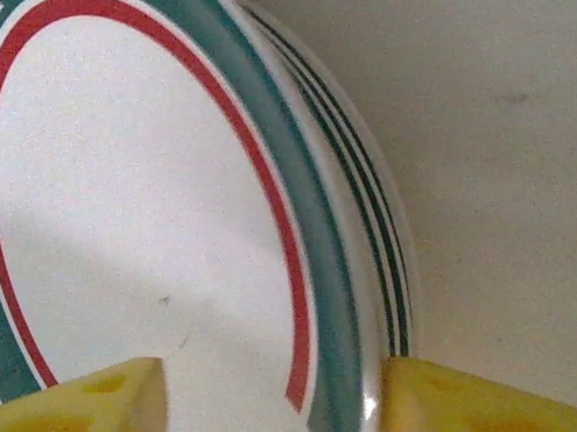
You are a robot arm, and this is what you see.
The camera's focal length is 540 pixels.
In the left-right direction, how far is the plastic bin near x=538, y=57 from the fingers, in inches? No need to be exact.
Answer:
2 inches to the right
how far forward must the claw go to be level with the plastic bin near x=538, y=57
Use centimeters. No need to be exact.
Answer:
roughly 4 centimeters
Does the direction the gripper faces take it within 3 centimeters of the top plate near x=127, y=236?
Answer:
no
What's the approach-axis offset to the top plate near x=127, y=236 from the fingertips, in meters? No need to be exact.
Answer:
roughly 0.06 meters
